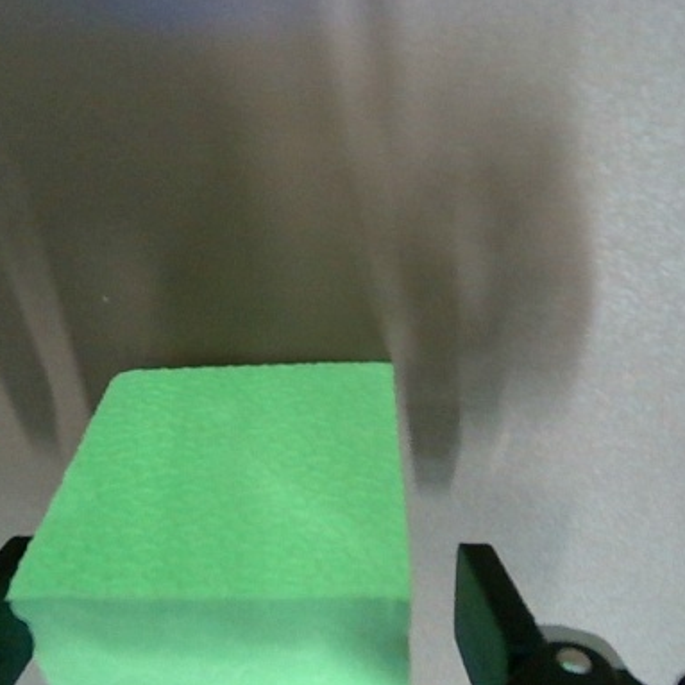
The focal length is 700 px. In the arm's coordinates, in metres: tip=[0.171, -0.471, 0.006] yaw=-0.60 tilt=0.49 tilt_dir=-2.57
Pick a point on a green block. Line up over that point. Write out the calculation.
Green block: at (213, 580)
Going straight down, the gripper lands at: (268, 527)
Error right in the picture ≈ 0.006 m (as if seen from straight overhead; perspective puts the point's pixel left of the landing spot)
Error up in the picture ≈ 0.050 m (as if seen from straight overhead; perspective puts the point's pixel below the landing spot)
Picture right, in the arm's axes = (cos(yaw), sin(yaw)) = (cos(-0.60), sin(-0.60)) = (0.825, -0.565)
Picture up, in the arm's axes = (-sin(yaw), cos(yaw)) = (0.565, 0.825)
Move = error right × picture right + error up × picture up = 0.006 × (0.825, -0.565) + 0.050 × (0.565, 0.825) = (0.033, 0.038) m
Goal = tip + move = (0.171, -0.471) + (0.033, 0.038) = (0.204, -0.433) m
Distance to move = √(0.033² + 0.038²) = 0.050 m
Lined up before moving (within 0.02 m)? 0.050 ≥ 0.02, so no
